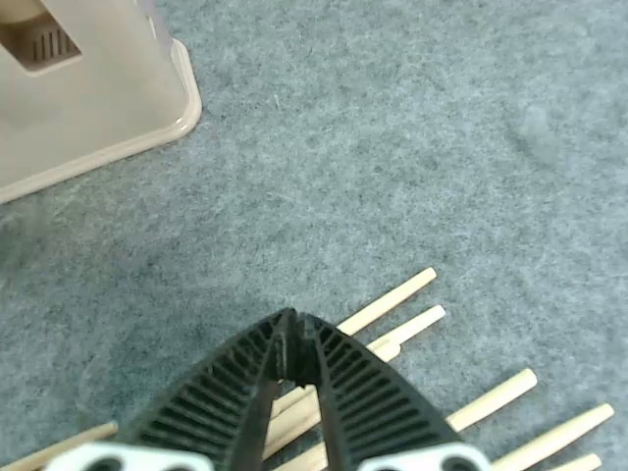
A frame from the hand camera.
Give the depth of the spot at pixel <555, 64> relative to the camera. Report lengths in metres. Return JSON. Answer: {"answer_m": 0.208}
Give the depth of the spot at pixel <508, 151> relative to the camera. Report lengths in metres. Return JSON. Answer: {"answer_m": 0.191}
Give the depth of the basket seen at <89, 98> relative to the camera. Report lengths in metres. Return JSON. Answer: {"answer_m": 0.185}
